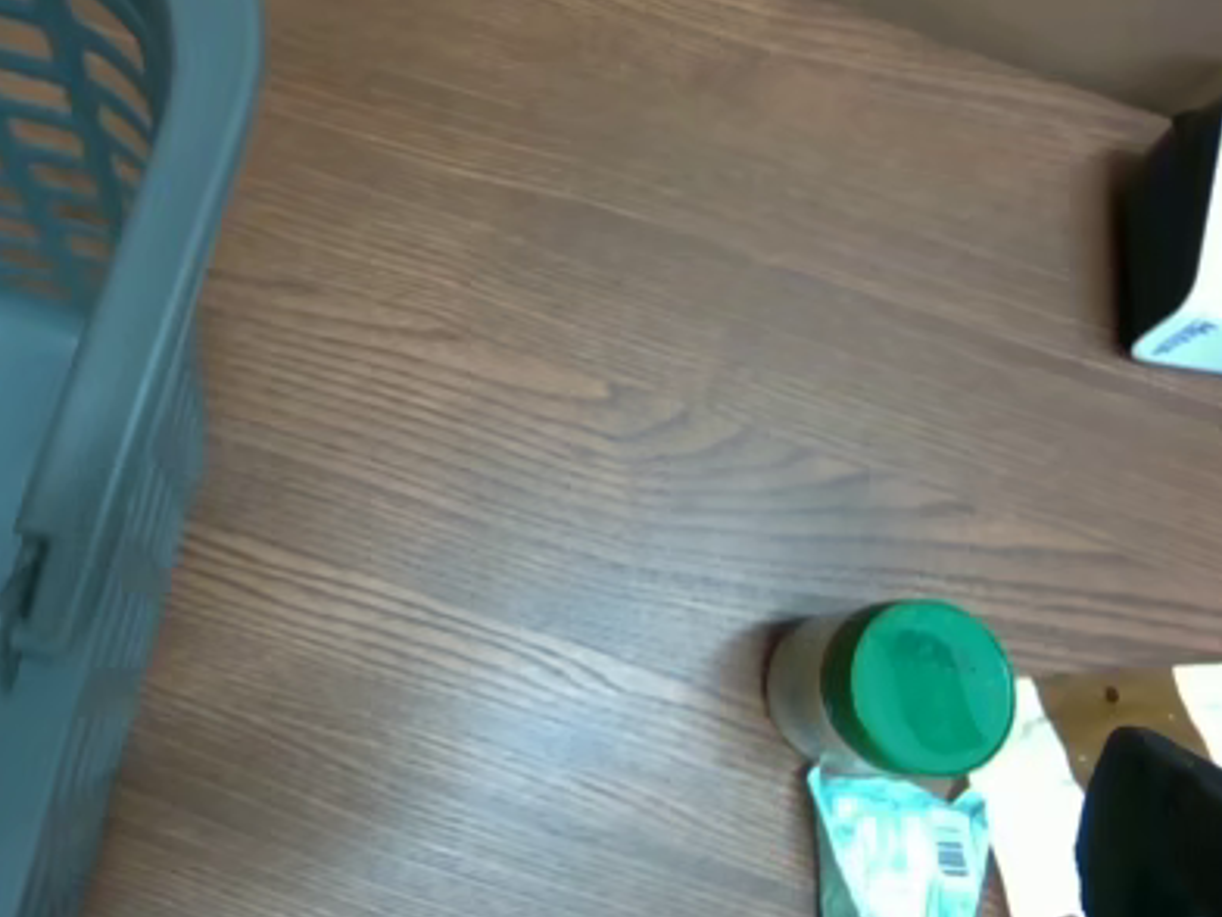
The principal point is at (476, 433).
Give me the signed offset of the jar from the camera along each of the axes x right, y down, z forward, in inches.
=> [6.1, 3.5, 14.8]
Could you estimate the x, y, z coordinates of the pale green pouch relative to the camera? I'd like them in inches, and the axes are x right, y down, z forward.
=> [7.0, 6.7, 16.6]
